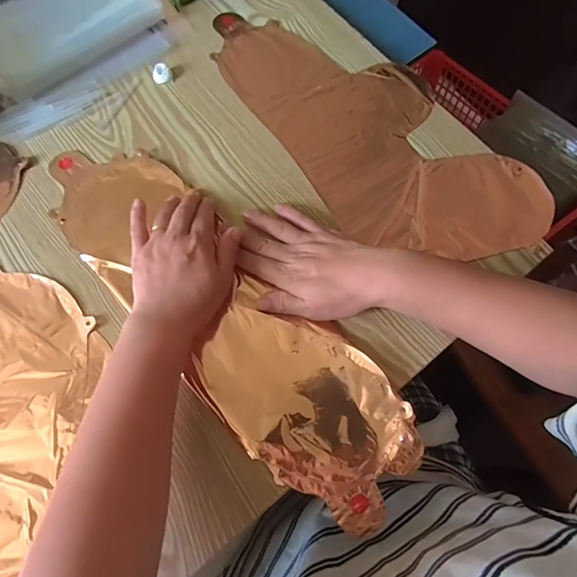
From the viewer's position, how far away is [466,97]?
85.5 cm

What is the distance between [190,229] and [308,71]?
26.1 centimetres

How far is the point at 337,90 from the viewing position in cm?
46.5

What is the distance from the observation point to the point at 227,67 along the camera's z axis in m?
0.475

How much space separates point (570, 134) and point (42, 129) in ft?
2.759

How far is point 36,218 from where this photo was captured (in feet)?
1.332

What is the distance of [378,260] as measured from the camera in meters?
0.331

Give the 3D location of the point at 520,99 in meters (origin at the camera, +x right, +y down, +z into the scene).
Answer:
(0.447, -0.364, 0.758)

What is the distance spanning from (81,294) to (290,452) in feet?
0.811

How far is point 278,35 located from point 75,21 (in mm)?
251

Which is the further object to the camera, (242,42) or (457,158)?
(242,42)

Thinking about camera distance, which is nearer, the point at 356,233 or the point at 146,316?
the point at 146,316

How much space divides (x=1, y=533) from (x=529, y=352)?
1.477 feet

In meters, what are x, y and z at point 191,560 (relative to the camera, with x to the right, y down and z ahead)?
(-0.077, 0.217, 0.313)

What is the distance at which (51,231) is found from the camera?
40.2 centimetres

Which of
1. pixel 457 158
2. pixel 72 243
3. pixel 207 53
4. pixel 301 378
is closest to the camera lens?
pixel 301 378

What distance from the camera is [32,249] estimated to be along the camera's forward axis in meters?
0.397

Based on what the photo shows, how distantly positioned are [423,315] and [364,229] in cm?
12.6

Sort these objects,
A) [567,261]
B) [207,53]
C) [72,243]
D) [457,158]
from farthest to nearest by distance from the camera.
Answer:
[567,261] → [207,53] → [457,158] → [72,243]

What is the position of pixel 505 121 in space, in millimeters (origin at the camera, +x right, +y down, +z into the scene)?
(420, -323, 760)

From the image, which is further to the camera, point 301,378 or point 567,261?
point 567,261

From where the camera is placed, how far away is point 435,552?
0.910 ft

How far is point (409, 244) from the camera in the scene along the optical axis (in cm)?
40.7
